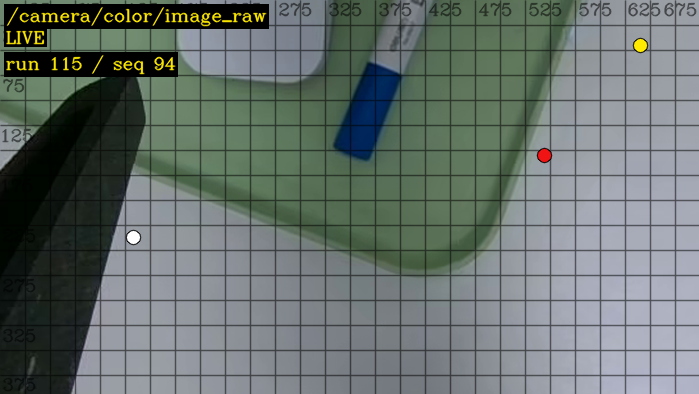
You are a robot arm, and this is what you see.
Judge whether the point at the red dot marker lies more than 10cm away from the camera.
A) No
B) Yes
B) Yes
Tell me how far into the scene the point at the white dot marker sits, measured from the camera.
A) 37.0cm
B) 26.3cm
A) 37.0cm
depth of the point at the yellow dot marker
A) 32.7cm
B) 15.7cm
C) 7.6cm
A) 32.7cm
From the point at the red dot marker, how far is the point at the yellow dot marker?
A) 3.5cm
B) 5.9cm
B) 5.9cm
